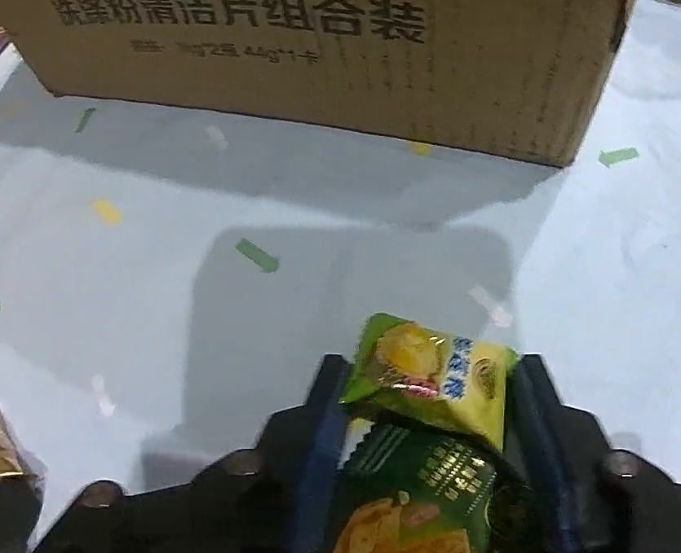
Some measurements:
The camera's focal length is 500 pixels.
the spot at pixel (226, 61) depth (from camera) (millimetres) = 145
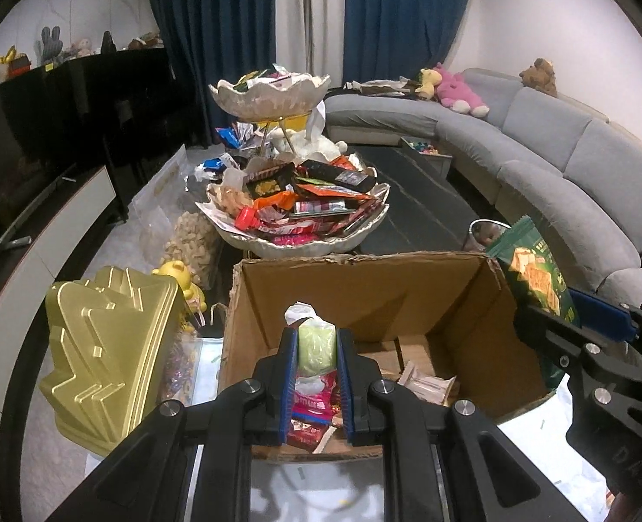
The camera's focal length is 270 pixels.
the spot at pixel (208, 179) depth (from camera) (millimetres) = 521
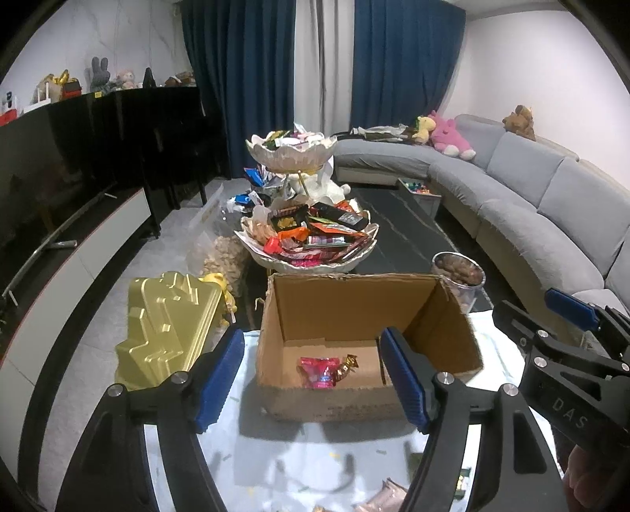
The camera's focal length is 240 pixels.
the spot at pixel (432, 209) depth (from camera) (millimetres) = 1528
